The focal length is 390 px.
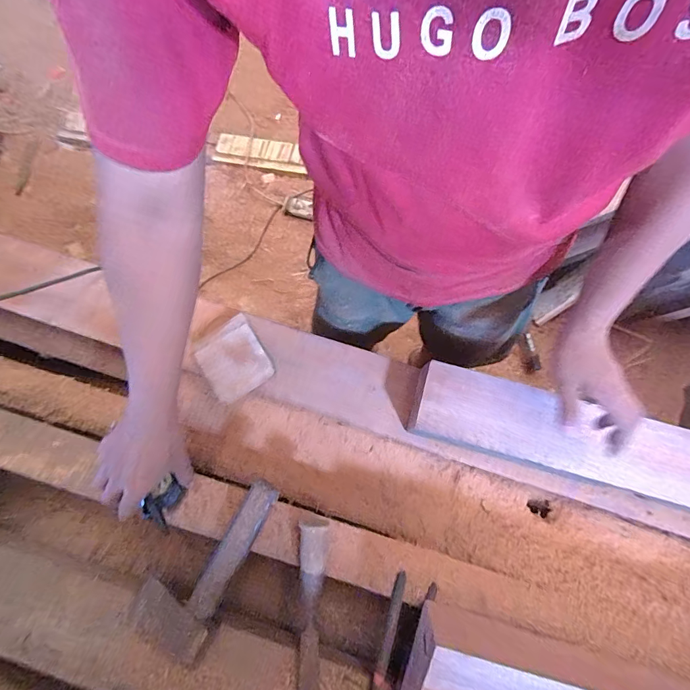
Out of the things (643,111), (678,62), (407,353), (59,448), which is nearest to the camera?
(678,62)

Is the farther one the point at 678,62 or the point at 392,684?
the point at 392,684

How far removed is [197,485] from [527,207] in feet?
1.808

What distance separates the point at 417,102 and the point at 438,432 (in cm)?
46.7

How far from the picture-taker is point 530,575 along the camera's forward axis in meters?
0.572

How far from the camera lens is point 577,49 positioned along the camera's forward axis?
0.165 metres

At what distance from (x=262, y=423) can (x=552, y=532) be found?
517 millimetres

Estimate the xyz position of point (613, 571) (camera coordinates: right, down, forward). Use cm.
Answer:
(41.1, 34.6, 60.3)

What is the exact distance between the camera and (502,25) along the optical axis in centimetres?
15.5

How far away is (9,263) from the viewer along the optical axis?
71.8 cm

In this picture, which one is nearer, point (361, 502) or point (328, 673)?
point (328, 673)

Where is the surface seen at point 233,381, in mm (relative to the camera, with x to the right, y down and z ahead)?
(-176, 58, 623)

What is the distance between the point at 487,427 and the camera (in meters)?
0.575

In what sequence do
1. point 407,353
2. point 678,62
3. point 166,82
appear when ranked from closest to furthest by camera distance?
point 678,62
point 166,82
point 407,353

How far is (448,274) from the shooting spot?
1.365 feet

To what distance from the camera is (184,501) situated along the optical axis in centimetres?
56.7

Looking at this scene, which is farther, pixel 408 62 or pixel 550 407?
pixel 550 407

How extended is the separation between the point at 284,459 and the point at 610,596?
20.64 inches

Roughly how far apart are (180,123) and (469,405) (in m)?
0.498

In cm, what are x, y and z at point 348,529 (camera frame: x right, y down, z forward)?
(0.5, 27.0, 57.6)

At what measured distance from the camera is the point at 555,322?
1.388 m

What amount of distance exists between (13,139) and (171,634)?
2.304 meters

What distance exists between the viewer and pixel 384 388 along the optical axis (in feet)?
2.178
